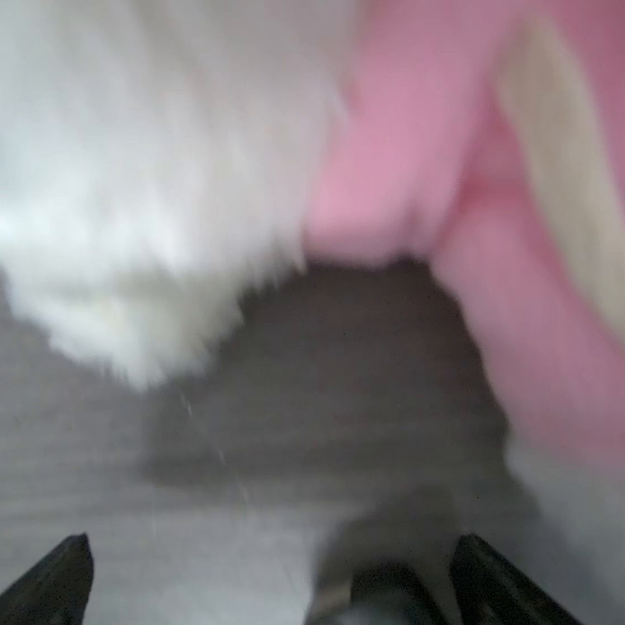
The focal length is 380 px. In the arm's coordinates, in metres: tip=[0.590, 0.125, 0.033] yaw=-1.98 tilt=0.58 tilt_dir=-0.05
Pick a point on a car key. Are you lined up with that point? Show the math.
Car key: pixel (378, 611)
Going straight down, the gripper lands at: (298, 528)
Offset right in the image ≈ 0.023 m
Offset up in the image ≈ -0.010 m
Image right, in the arm's axes = (cos(yaw), sin(yaw)) = (cos(-1.98), sin(-1.98)) = (-0.398, -0.917)
Image up, in the arm's axes = (-sin(yaw), cos(yaw)) = (0.917, -0.398)
Move = offset right · image right + offset up · image up = 0.023 · (-0.398, -0.917) + (-0.010) · (0.917, -0.398) = (-0.018, -0.017) m
New position = tip + move = (0.590, 0.125) + (-0.018, -0.017) = (0.572, 0.108) m
Distance to move = √((-0.018)² + (-0.017)²) = 0.025 m
Lined up (within 0.02 m)? 0.025 ≥ 0.02, so no
